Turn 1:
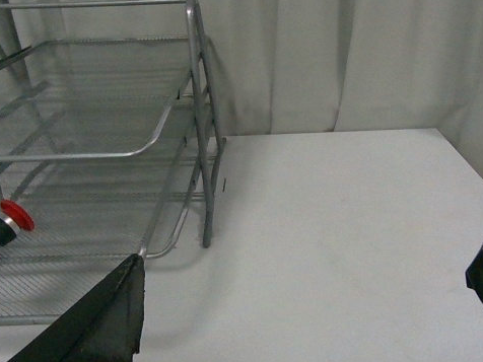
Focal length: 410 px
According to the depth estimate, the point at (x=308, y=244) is 50.2 centimetres from the camera.
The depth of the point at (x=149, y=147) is 37.3 centimetres.
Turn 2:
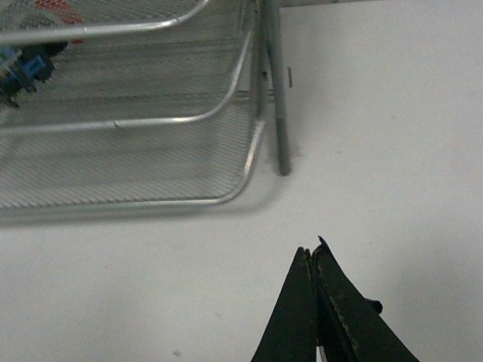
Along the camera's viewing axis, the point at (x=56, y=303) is 30.2 centimetres out.
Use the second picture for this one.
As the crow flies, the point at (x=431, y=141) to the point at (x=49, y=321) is 34.1 centimetres.
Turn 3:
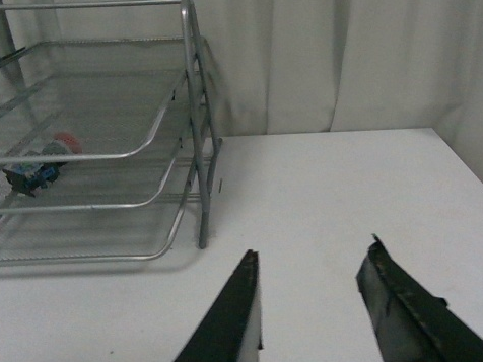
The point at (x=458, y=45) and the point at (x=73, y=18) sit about 62.7 centimetres from each other.
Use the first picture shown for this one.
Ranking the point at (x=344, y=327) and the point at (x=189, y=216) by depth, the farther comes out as the point at (x=189, y=216).
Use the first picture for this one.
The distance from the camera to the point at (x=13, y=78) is 58.8 centimetres.
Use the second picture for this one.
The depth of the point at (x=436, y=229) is 29.4 centimetres.
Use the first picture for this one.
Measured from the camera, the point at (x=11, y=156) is 35.8 centimetres away.
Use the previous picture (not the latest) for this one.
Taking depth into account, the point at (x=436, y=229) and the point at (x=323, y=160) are 10.9 centimetres apart.
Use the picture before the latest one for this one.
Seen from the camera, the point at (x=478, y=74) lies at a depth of 40.9 centimetres.
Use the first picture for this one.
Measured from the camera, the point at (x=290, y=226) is 53.2 centimetres away.
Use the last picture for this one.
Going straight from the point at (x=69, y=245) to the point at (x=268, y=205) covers 26.4 centimetres.
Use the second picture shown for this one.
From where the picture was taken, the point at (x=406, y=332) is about 24.8 centimetres away.
